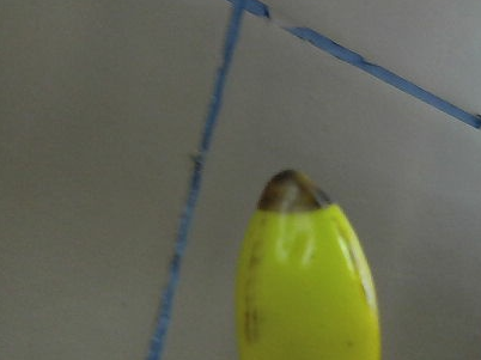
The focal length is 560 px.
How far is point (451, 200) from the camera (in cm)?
57.6
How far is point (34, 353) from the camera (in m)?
0.316
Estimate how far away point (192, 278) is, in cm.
38.0
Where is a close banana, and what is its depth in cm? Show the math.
Location: (306, 305)
Endpoints: (236, 290), (373, 290)
Size in pixels = 373 - 236 = 137 px
Real size ~ 3.6 cm
Depth = focal length * real size / size in pixels = 560 * 3.6 / 137 = 14.7 cm
